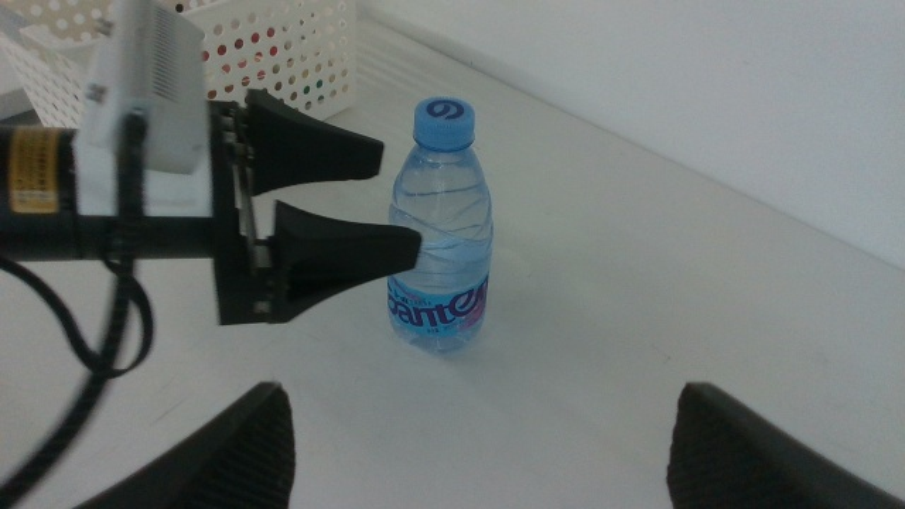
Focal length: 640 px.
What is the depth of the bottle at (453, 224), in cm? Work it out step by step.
True span ≈ 5.6 cm
Endpoints: (392, 223), (492, 225)
Span in pixels = √((492 - 392)² + (225 - 223)²) = 100 px
Distance from the camera = focal length · true span / span in pixels = 640 · 5.6 / 100 = 35.8 cm
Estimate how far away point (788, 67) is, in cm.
48.1
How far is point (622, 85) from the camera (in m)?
0.590
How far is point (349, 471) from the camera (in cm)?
34.8
